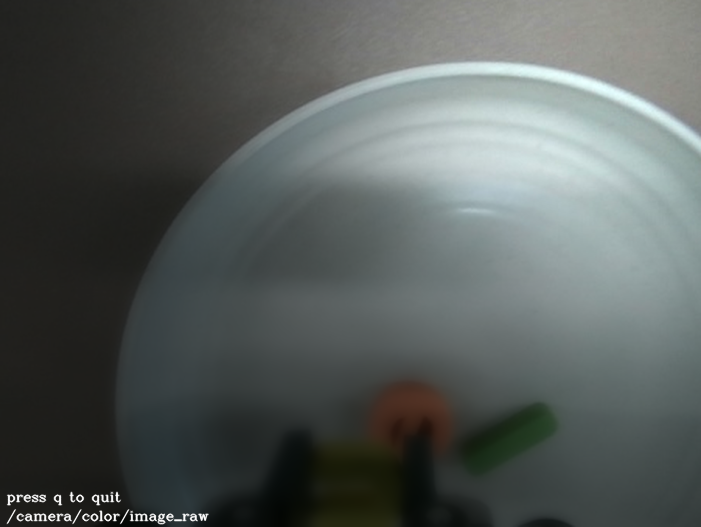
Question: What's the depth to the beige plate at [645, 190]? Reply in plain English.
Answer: I'd estimate 0.169 m.

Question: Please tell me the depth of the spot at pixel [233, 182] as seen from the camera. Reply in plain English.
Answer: 0.160 m from the camera.

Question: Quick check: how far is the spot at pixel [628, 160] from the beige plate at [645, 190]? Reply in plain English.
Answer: They're about 0.012 m apart.

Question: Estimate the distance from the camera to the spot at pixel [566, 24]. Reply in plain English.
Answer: Depth: 0.169 m.

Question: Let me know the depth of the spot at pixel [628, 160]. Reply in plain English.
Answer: It's roughly 0.165 m from the lens.

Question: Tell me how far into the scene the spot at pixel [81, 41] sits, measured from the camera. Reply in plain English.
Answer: 0.178 m.

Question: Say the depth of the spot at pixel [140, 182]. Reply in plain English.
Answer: Around 0.185 m.

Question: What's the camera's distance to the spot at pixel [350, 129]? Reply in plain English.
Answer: Somewhere near 0.162 m.

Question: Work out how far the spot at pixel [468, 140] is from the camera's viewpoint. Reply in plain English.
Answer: 0.170 m or so.

